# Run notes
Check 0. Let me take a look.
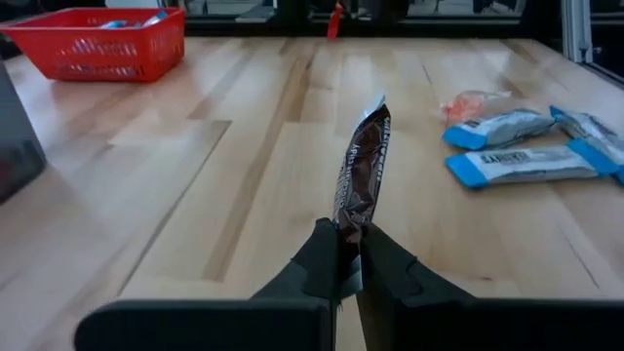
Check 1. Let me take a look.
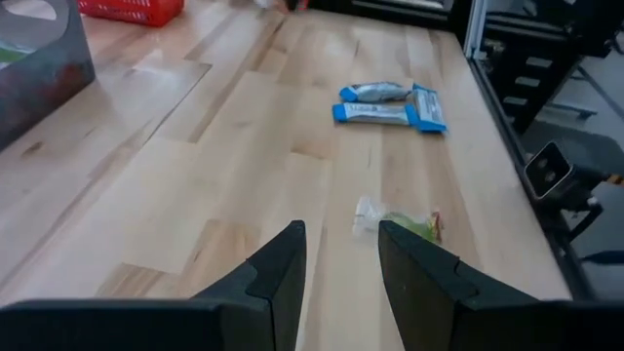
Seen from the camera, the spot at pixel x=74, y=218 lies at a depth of 228 millimetres.
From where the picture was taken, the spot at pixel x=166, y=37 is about 452 millimetres away.
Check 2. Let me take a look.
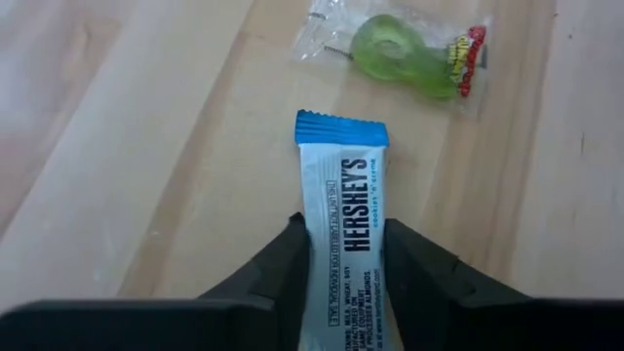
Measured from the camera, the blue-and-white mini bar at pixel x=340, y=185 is 93 millimetres away.
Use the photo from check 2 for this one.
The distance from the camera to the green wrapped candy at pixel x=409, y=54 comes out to 111 millimetres.
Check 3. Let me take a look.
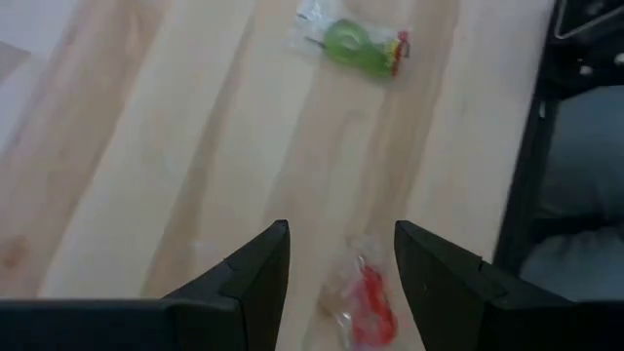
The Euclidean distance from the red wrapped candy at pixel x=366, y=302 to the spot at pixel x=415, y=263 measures 99 millimetres.
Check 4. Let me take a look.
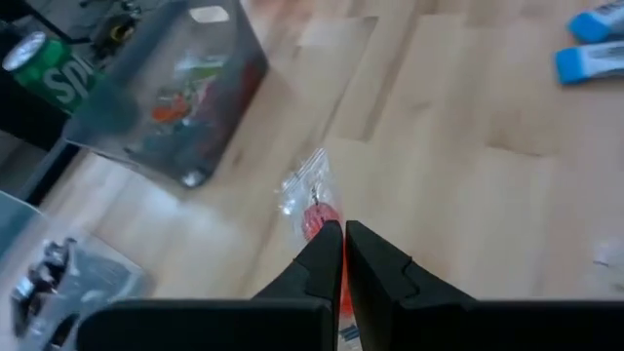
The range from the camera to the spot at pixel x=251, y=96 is 349 millimetres.
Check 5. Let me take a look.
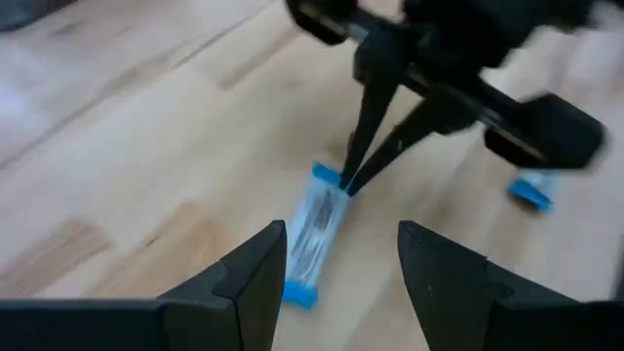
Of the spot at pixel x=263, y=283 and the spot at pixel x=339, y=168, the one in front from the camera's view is the spot at pixel x=263, y=283.
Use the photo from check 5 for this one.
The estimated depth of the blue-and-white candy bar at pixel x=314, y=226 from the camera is 205 millimetres.
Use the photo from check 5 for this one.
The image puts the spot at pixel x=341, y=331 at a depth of 188 millimetres.
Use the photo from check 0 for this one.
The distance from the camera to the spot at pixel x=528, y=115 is 232 millimetres.
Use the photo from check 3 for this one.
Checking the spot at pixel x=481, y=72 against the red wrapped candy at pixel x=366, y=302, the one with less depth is the red wrapped candy at pixel x=366, y=302.
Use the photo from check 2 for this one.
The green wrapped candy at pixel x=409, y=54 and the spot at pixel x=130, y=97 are 98 millimetres apart.
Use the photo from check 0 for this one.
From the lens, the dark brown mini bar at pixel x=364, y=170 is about 95 millimetres away.
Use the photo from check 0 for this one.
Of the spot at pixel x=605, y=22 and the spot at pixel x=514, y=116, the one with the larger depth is the spot at pixel x=605, y=22.
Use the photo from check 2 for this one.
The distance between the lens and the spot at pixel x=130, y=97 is 107 millimetres.
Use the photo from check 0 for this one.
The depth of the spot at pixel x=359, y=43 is 448 millimetres.
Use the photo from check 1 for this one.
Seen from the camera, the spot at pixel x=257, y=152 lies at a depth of 300 millimetres.
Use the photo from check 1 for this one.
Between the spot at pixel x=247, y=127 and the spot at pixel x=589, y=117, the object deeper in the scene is the spot at pixel x=589, y=117.
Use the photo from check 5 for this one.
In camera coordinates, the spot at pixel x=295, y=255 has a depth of 198 millimetres.
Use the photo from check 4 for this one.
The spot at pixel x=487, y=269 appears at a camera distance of 197 millimetres.
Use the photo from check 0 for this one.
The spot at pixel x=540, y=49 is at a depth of 415 millimetres.
